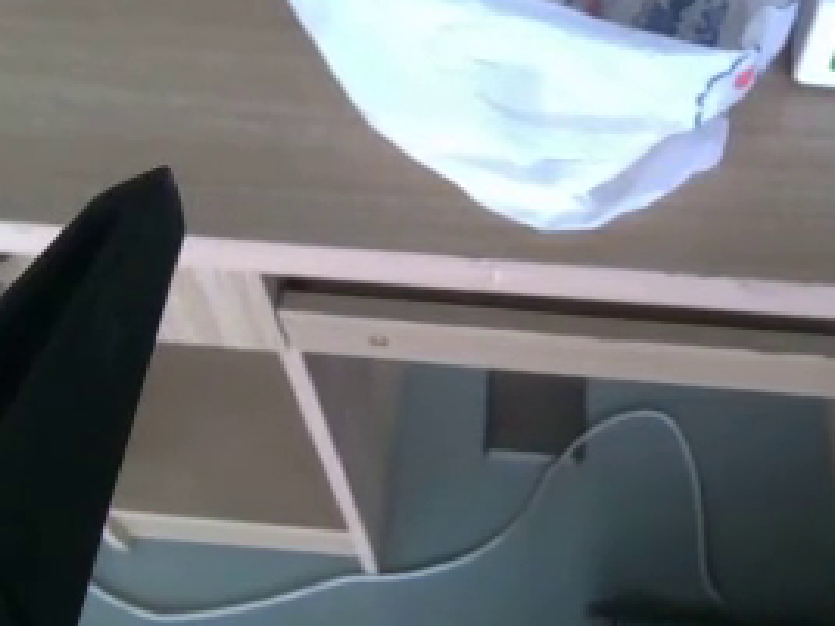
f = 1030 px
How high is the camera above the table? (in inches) 16.2
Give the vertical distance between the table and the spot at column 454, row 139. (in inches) 2.0
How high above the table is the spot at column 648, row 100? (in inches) 2.8
